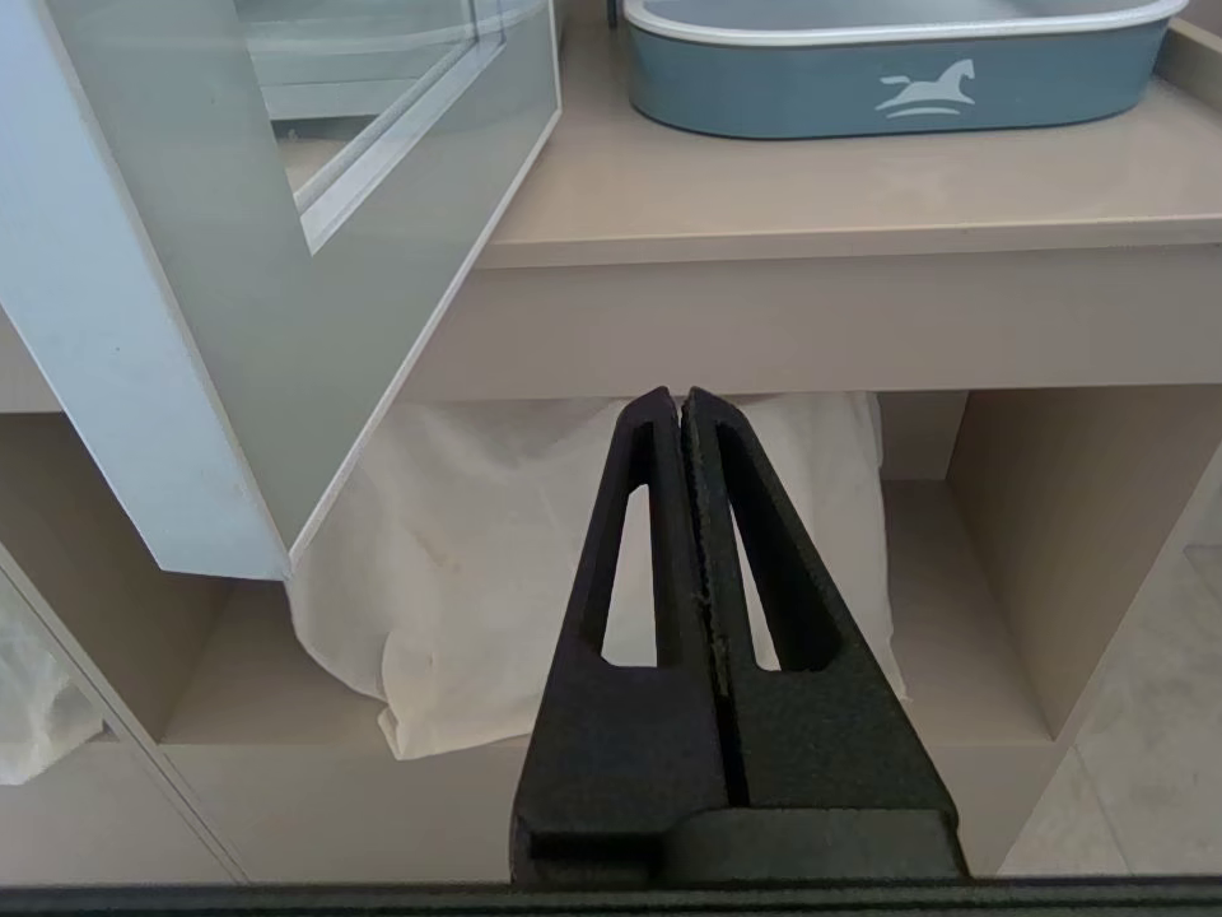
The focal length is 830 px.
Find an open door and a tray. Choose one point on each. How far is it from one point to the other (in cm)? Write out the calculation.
Open door: pixel (176, 255), depth ≈ 16.2 cm
Tray: pixel (887, 57), depth ≈ 46.0 cm
Offset in the image plane ≈ 30.1 cm
Depth offset = 46.0 − 16.2 = 29.8 cm
Distance = √(offset in the image plane² + depth offset²) = √(30.1² + 29.8²) = 42.4 cm
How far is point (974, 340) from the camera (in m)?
0.447
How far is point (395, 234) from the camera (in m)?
0.270
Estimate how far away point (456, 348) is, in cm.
45.7
